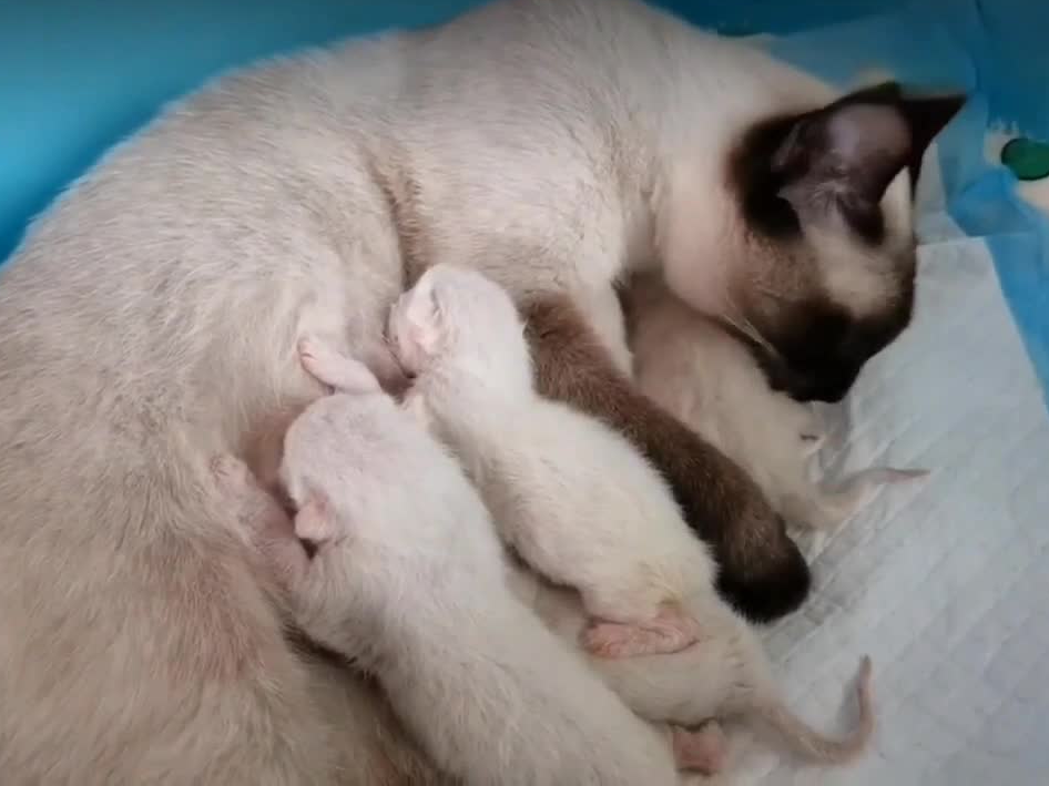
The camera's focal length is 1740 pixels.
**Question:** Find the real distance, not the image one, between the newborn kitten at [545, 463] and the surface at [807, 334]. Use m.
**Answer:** Looks like 0.110m.

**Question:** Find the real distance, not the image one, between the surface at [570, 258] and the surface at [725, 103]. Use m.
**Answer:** Looks like 0.069m.

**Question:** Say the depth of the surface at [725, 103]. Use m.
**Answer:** 0.525m from the camera.

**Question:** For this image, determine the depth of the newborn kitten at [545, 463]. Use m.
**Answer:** Around 0.462m.

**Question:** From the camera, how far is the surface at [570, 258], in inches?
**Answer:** Approximately 20.1in.

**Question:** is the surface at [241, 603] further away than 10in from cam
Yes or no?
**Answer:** Yes.

